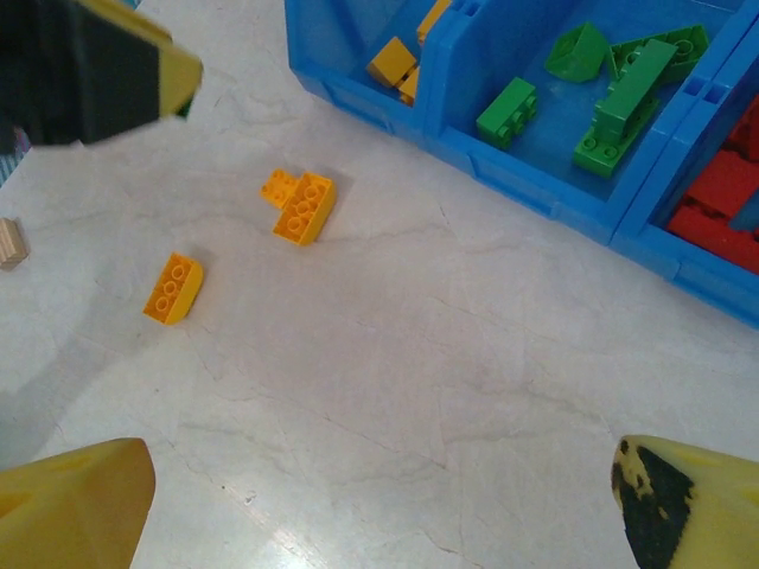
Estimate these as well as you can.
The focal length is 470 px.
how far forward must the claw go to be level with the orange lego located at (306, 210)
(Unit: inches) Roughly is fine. Approx. 13 inches
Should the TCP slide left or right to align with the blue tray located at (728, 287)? Right
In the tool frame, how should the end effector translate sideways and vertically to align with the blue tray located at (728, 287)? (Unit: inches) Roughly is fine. Right by 8 inches, down by 2 inches
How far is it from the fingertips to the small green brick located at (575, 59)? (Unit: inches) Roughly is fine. Approx. 15 inches
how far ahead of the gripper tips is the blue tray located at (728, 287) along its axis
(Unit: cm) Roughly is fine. Approx. 17 centimetres
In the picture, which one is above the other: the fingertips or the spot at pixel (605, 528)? The fingertips
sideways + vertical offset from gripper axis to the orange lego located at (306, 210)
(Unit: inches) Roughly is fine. Left by 2 inches, down by 2 inches
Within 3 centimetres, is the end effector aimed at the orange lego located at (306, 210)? No
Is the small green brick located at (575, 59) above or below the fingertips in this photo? Above
